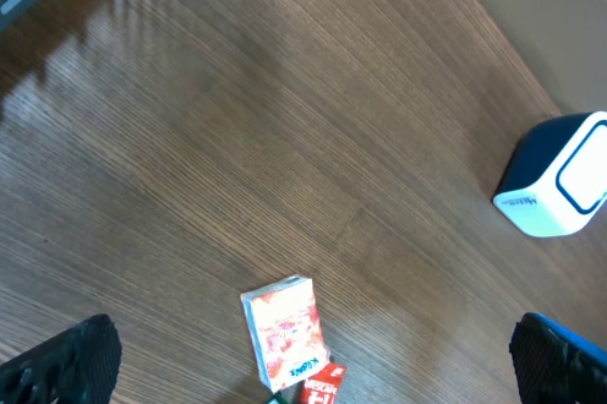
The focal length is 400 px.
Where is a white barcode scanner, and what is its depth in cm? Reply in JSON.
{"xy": [574, 156], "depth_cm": 39.1}
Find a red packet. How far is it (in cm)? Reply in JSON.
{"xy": [321, 386], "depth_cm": 33.2}
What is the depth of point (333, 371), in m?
0.341
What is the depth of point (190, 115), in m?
0.297
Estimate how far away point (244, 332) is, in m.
0.310
